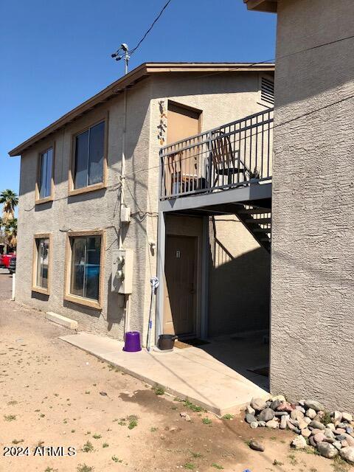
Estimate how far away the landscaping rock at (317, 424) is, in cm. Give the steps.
Opposite edges: (309, 423), (325, 427)
True size ≈ 18.6 cm
Apparent size = √((325 − 309)² + (427 − 423)²) = 16 px
Focal length ≈ 380 px
Distance = focal length × true size / apparent size = 380 × 18.6 / 16 = 441.8 cm
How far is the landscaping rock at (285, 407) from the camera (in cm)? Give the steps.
Opposite edges: (278, 405), (294, 408)
True size ≈ 19.3 cm
Apparent size = √((294 − 278)² + (408 − 405)²) = 16 px
Distance = focal length × true size / apparent size = 380 × 19.3 / 16 = 458.4 cm
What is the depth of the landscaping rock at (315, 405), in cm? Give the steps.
Opposite edges: (304, 402), (324, 409)
True size ≈ 25.5 cm
Apparent size = √((324 − 304)² + (409 − 402)²) = 21 px
Distance = focal length × true size / apparent size = 380 × 25.5 / 21 = 461.4 cm
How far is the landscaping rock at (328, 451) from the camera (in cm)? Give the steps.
Opposite edges: (316, 445), (337, 454)
True size ≈ 23.2 cm
Apparent size = √((337 − 316)² + (454 − 445)²) = 23 px
Distance = focal length × true size / apparent size = 380 × 23.2 / 23 = 383.3 cm
